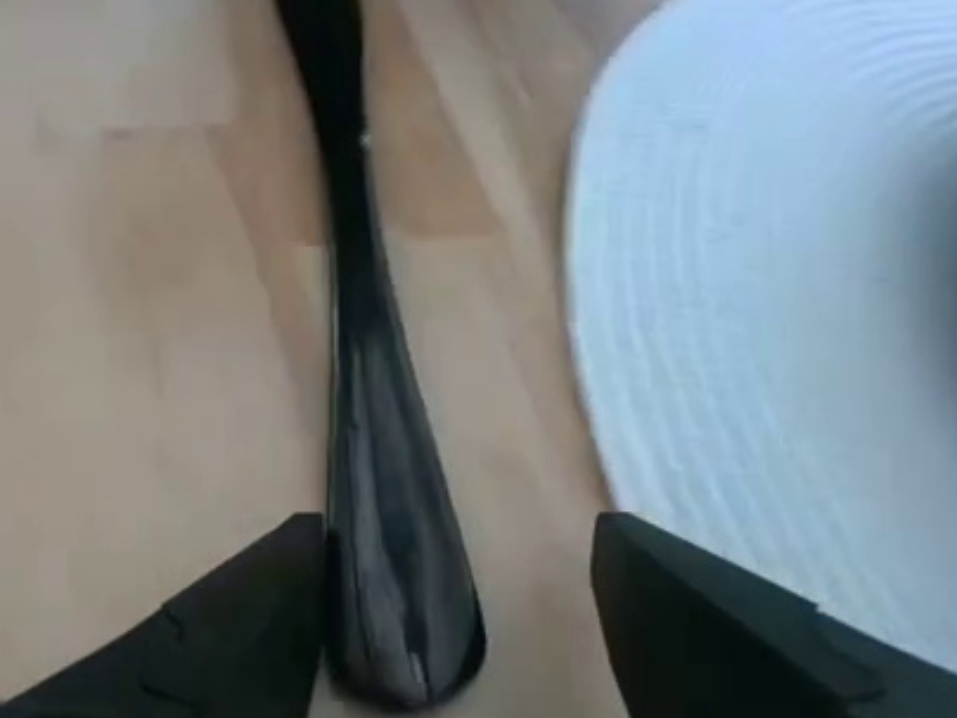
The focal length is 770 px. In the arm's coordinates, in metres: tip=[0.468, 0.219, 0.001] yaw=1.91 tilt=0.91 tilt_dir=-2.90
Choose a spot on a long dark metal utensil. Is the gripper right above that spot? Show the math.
Long dark metal utensil: pixel (380, 515)
Where the gripper would land: (451, 557)
Error right in the picture ≈ -0.011 m
Error up in the picture ≈ 0.006 m
Picture right, in the arm's axes = (cos(yaw), sin(yaw)) = (cos(1.91), sin(1.91)) = (-0.333, 0.943)
Picture up, in the arm's axes = (-sin(yaw), cos(yaw)) = (-0.943, -0.333)
Move = error right * picture right + error up * picture up = -0.011 * (-0.333, 0.943) + 0.006 * (-0.943, -0.333) = (-0.002, -0.012) m
New position = tip + move = (0.468, 0.219) + (-0.002, -0.012) = (0.466, 0.207) m
Length of the move = sqrt((-0.002)^2 + (-0.012)^2) = 0.012 m
Lined up (within 0.02 m)? 0.012 < 0.02, so yes
